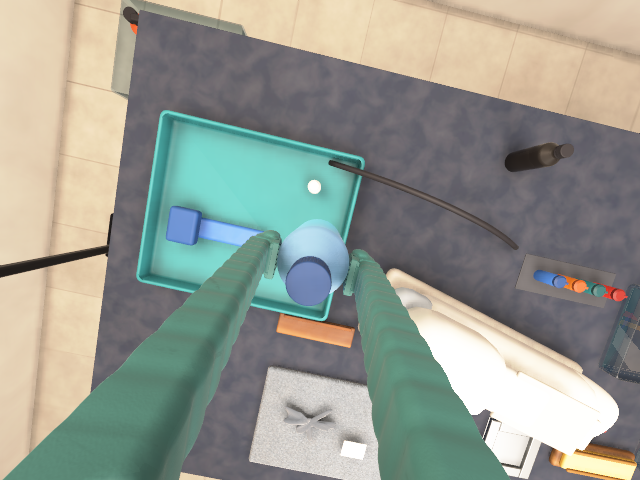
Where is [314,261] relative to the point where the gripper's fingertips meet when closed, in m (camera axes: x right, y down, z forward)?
(0.004, -0.009, -0.105)

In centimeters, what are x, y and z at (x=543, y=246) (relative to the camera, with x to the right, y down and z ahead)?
(51.1, 1.5, 62.1)

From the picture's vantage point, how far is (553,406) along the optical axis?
17.33 inches

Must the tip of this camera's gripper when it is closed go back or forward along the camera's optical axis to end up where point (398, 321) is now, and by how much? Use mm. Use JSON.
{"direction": "back", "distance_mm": 160}

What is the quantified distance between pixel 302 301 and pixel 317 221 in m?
0.167

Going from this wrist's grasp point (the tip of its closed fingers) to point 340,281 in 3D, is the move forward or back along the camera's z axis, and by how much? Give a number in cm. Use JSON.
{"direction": "back", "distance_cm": 3.9}

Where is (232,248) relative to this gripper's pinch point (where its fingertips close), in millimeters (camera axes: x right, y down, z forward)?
(-188, -5, 308)

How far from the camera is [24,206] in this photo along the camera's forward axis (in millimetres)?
1178

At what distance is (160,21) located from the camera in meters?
0.555

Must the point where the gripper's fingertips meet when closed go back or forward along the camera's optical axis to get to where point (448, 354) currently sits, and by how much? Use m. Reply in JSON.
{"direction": "forward", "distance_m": 0.087}

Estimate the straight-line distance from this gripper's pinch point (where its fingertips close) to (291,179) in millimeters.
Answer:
333

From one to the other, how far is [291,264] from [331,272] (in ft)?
0.116

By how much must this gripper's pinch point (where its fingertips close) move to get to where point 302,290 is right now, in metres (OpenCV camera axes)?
(-0.004, 0.013, -0.104)

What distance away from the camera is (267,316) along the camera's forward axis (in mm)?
638

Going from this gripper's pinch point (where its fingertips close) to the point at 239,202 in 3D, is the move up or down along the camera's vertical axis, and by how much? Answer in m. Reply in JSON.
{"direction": "up", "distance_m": 0.107}

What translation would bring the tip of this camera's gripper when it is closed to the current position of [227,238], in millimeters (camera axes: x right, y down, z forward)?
(-193, -28, 287)

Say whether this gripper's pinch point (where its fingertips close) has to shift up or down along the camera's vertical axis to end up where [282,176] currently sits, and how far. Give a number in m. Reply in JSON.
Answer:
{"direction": "up", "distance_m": 0.163}

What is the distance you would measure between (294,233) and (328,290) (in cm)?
8.6

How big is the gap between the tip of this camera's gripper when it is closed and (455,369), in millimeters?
273

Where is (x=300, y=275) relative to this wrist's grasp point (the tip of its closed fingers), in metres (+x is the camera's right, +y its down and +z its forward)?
(-0.006, 0.001, -0.105)
